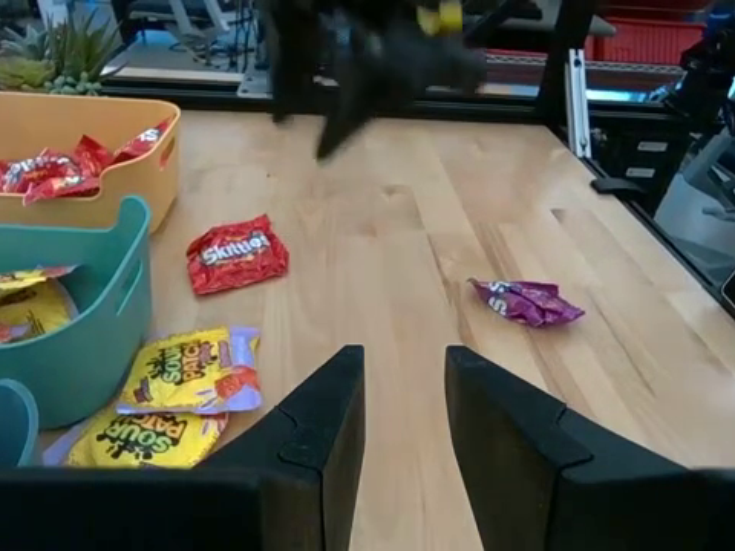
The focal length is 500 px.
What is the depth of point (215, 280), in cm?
37.3
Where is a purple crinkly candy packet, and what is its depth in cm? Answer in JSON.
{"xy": [525, 300], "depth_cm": 37.2}
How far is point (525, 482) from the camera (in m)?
0.067
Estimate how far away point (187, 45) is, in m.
3.146
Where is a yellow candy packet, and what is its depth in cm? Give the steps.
Location: (166, 441)
Opposite edges: (64, 436), (217, 441)
Apparent size = √((217 − 64)² + (441 − 436)²) = 153 px
Real size ≈ 8.2 cm
Depth = focal length × real size / apparent size = 500 × 8.2 / 153 = 26.8 cm
